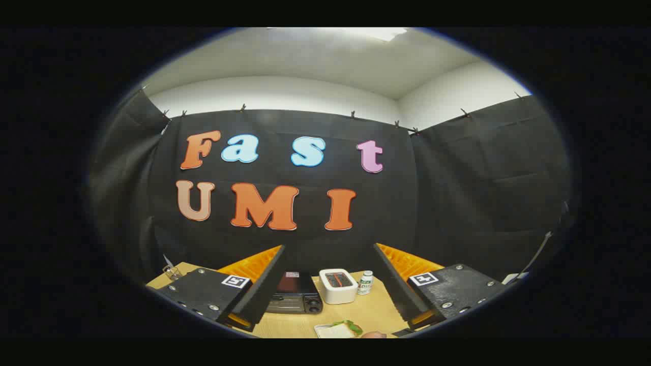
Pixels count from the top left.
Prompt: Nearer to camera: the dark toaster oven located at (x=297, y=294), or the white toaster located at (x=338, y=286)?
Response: dark toaster oven

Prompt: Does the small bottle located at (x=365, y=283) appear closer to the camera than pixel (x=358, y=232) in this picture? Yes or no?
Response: Yes.

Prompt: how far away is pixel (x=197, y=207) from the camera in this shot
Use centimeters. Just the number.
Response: 66.4

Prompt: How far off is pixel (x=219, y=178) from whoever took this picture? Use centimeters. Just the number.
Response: 71.3

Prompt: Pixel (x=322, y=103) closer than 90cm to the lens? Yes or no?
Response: No.

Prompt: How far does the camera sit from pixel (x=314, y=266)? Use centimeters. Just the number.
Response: 76.9

